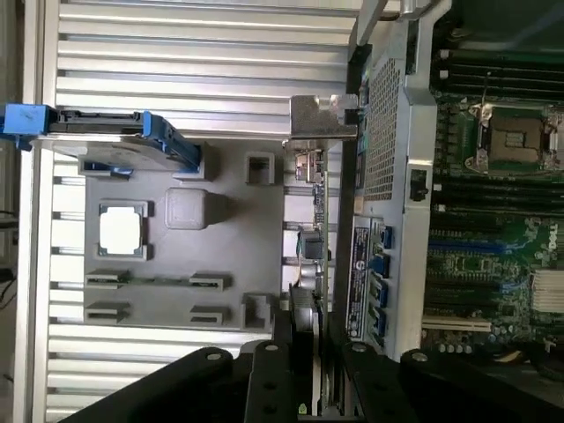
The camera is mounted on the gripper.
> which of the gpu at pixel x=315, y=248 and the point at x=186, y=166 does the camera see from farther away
point at x=186, y=166
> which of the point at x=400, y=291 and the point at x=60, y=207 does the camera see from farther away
point at x=60, y=207
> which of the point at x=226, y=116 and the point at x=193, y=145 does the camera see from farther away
point at x=226, y=116
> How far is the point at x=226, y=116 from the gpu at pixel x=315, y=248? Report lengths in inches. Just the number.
10.9
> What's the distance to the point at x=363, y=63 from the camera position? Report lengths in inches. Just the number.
14.0
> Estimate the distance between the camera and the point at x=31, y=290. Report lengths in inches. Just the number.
15.3
